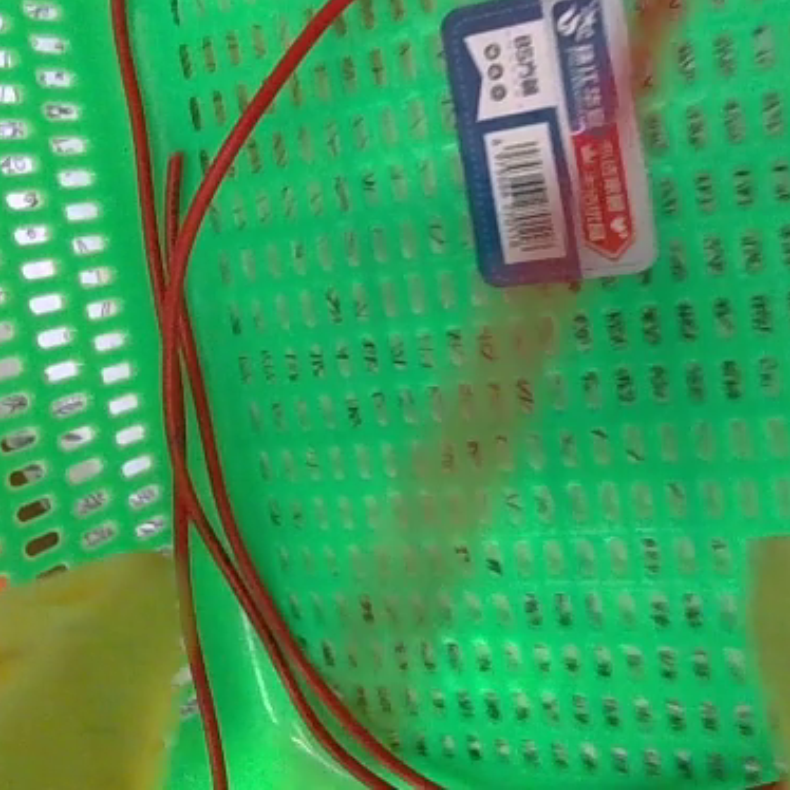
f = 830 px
When the small white label @ 522,172 is dragged toward the photo's centre, which side of it leads, left or right?
left
If only the left half of the picture were kept, would the small white label @ 522,172 be cropped out?
yes
